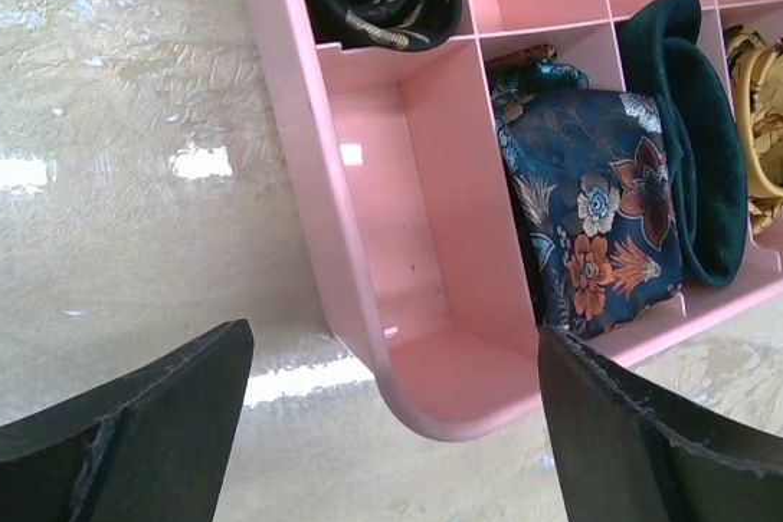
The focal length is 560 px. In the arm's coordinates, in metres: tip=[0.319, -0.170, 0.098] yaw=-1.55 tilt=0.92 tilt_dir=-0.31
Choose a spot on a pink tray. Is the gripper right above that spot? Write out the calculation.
Pink tray: at (387, 133)
Going straight down, the gripper lands at: (348, 319)
Error right in the image: about 0.029 m
Error up in the image: about 0.072 m
Image right, in the arm's axes = (cos(yaw), sin(yaw)) = (cos(-1.55), sin(-1.55)) = (0.021, -1.000)
Image up, in the arm's axes = (-sin(yaw), cos(yaw)) = (1.000, 0.021)
Move = error right * image right + error up * image up = 0.029 * (0.021, -1.000) + 0.072 * (1.000, 0.021) = (0.073, -0.027) m
New position = tip + move = (0.319, -0.170) + (0.073, -0.027) = (0.392, -0.197) m
Length of the move = sqrt(0.073^2 + (-0.027)^2) = 0.078 m
Lined up (within 0.02 m)? 0.078 >= 0.02, so no
